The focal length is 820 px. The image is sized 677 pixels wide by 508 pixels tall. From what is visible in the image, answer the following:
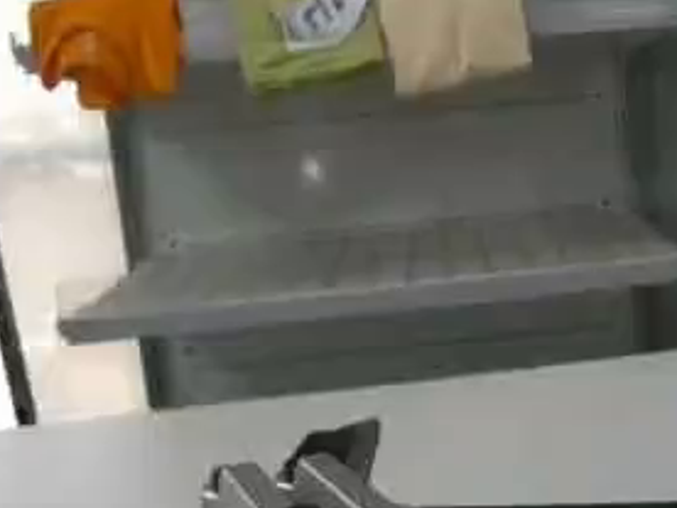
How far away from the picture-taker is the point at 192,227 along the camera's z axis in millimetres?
1568

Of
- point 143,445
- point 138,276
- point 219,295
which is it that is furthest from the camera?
point 138,276

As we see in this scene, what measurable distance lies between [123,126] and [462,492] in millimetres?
1222

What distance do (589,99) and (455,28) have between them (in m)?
0.464

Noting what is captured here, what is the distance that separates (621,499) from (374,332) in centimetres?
112.7

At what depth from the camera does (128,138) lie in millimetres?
1545

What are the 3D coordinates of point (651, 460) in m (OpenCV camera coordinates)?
(0.181, 0.121, 0.447)

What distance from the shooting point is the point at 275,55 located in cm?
110.8

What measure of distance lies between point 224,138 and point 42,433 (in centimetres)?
94.3

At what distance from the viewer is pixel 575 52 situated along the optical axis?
1.420m

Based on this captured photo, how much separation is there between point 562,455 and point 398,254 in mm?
869

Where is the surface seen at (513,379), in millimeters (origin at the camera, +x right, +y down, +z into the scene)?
(132, 95, 602)

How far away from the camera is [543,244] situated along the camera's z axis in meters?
1.265

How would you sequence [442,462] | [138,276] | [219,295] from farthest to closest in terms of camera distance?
[138,276] > [219,295] > [442,462]

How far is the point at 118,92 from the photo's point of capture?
1143 millimetres

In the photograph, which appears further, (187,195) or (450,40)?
(187,195)

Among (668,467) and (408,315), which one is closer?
(668,467)

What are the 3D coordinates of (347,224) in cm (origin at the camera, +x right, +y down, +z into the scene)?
(2.2, -5.4, 153.5)

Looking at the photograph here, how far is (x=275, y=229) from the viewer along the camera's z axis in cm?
155.3

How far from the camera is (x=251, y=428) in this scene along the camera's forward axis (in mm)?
593

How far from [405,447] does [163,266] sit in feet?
3.236

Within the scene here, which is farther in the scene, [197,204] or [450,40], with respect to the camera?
[197,204]

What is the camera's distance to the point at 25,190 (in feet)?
5.949
